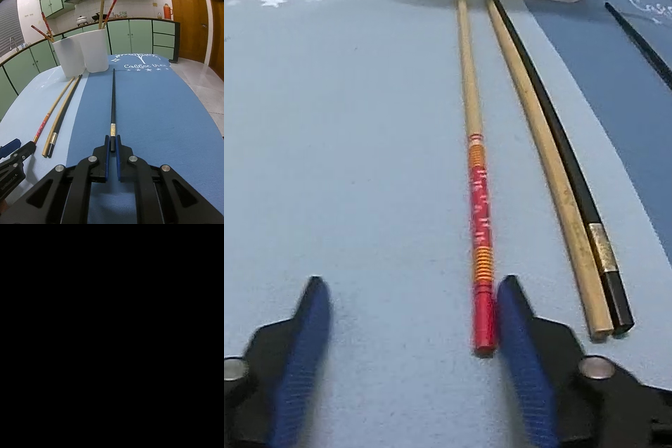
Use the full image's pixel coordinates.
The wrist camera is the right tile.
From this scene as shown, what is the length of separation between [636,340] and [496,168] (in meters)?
0.084

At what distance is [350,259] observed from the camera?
136 mm

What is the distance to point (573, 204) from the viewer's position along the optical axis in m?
0.154

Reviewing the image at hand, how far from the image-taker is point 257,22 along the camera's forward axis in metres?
0.222

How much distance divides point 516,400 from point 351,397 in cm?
4.5

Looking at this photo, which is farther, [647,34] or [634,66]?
[647,34]

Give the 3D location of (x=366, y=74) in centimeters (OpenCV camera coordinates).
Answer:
(-3.9, -7.2, 19.7)

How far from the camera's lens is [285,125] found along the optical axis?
0.170 meters

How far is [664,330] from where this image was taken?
132mm

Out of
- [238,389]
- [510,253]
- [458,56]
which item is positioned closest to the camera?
[238,389]

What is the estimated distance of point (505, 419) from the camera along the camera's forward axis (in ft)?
0.364

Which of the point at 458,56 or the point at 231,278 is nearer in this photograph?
the point at 231,278

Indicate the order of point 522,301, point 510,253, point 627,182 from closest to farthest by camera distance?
point 522,301, point 510,253, point 627,182

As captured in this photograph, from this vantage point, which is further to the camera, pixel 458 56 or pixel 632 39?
pixel 632 39

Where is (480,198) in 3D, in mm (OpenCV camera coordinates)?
(12, -9, 154)

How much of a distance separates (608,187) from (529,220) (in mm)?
41

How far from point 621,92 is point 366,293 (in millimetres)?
170

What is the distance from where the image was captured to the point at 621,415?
0.068 meters

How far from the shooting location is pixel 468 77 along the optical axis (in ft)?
0.654

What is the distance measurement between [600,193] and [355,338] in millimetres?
109

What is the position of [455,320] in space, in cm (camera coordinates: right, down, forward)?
(0.2, 2.9, 12.8)

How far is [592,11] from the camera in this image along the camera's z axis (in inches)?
10.81

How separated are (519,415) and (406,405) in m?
0.031
